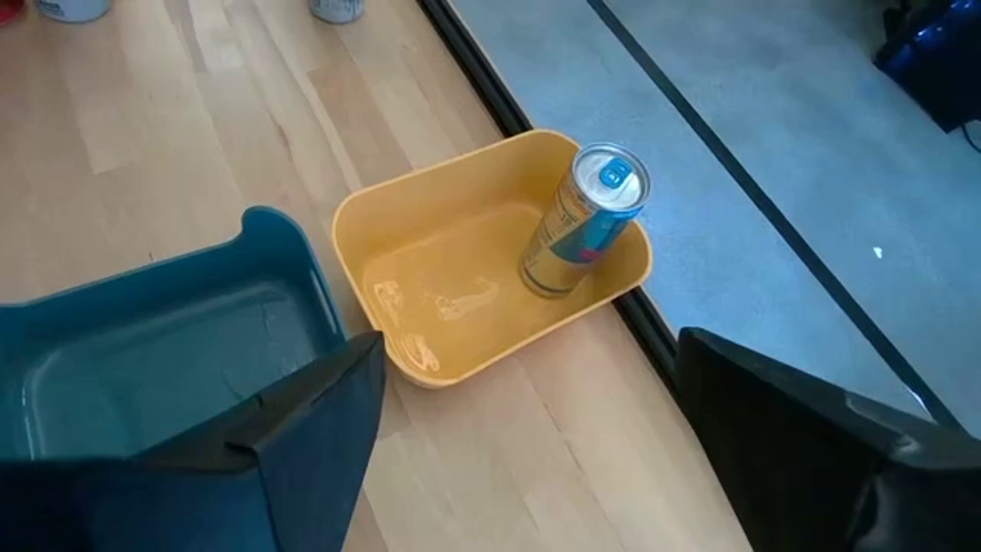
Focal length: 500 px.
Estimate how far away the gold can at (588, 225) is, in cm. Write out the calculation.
True span ≈ 4.8 cm
Edge pixels: (552, 206), (616, 240)
Span in pixels = sqrt((616 - 552)^2 + (240 - 206)^2) = 72 px
Distance from the camera = focal length * true span / span in pixels = 500 * 4.8 / 72 = 33.3 cm
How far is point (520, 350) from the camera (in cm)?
39.4
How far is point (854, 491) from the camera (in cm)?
6.3
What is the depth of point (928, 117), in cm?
211.8
